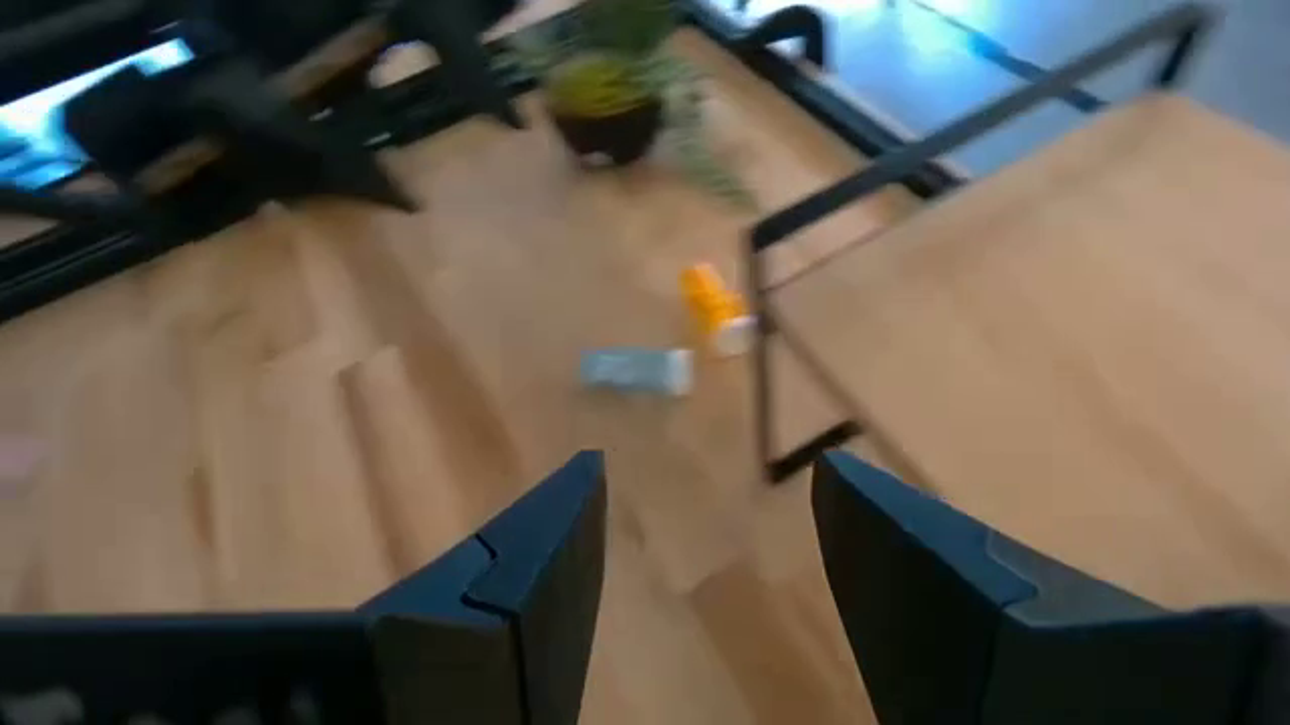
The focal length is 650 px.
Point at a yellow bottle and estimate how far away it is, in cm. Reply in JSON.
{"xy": [718, 309], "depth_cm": 40.8}
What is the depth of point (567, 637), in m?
0.076
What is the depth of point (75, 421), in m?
0.448
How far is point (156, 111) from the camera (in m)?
0.223
